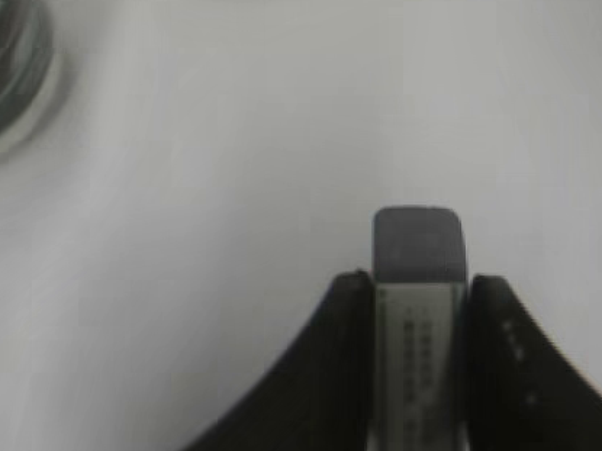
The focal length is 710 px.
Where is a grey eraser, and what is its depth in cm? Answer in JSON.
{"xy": [417, 324], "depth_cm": 10.5}
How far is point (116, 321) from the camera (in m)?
0.214
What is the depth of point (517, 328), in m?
0.098
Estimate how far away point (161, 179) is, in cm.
22.6
